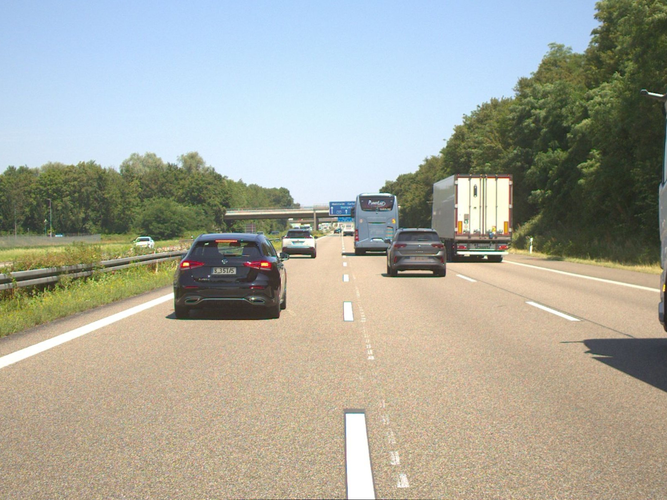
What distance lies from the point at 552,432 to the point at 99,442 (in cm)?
334

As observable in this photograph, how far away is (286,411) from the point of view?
1180 centimetres

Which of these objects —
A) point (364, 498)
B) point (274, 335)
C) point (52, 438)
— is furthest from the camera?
point (274, 335)

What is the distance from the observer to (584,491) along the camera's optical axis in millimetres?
8307

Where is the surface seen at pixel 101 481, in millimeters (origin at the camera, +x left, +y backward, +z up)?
(1400, -8597, -1382)

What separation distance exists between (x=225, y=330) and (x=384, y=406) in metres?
8.97

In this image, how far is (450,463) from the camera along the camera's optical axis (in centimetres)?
925

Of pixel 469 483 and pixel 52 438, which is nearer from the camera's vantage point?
pixel 469 483

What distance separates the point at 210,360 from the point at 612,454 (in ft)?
24.7

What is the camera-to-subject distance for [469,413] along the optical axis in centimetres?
1174

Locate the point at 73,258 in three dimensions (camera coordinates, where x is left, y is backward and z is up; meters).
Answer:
(5.79, -31.72, -0.18)

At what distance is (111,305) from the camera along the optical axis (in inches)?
1072

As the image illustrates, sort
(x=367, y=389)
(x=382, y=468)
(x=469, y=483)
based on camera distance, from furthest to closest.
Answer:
1. (x=367, y=389)
2. (x=382, y=468)
3. (x=469, y=483)

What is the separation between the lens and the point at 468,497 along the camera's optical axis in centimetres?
805

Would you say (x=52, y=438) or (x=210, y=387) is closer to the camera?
(x=52, y=438)

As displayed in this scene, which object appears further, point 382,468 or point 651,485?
point 382,468

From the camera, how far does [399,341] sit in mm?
19068

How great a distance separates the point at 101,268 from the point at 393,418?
2493 cm

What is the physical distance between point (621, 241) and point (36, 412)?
6196cm

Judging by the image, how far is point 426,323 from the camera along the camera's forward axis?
22.6 meters

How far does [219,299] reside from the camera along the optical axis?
856 inches

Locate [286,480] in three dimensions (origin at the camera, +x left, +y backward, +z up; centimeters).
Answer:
(28, -870, -139)

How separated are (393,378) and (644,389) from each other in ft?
8.16
